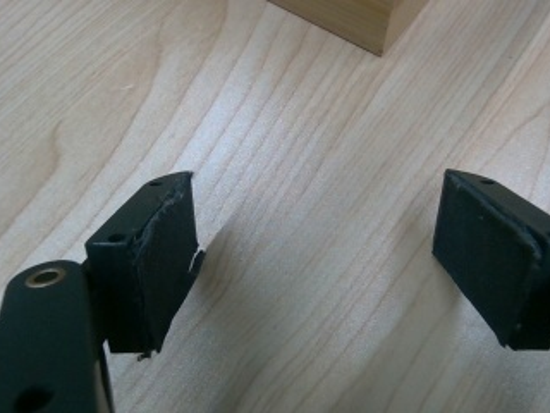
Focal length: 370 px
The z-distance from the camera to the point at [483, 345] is 9.2 centimetres.
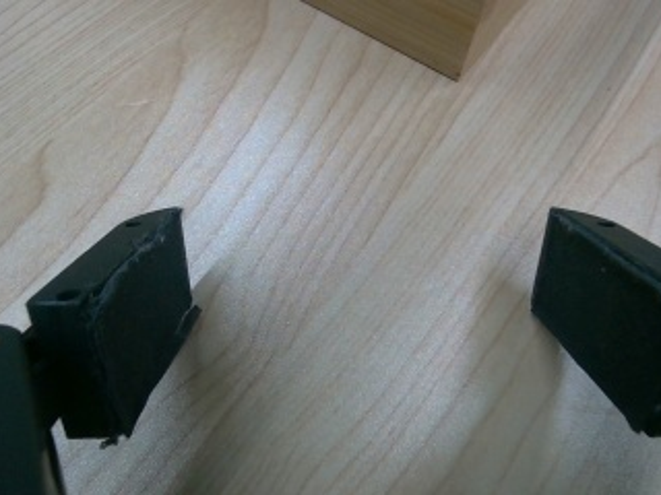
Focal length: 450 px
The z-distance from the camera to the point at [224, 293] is 10.2 centimetres.
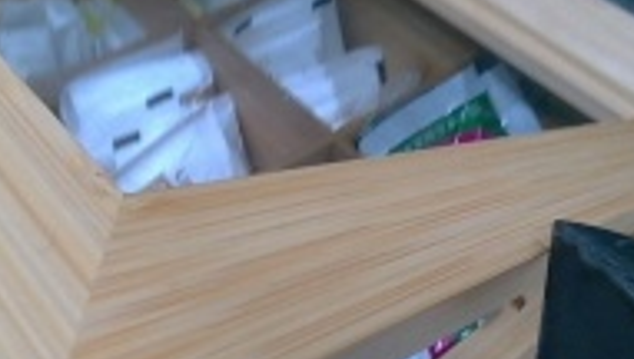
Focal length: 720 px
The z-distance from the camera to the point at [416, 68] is 27.6 centimetres.
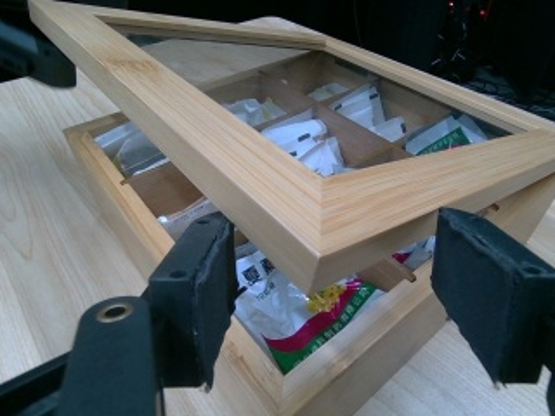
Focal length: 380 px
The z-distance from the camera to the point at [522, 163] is 16.5 centimetres.
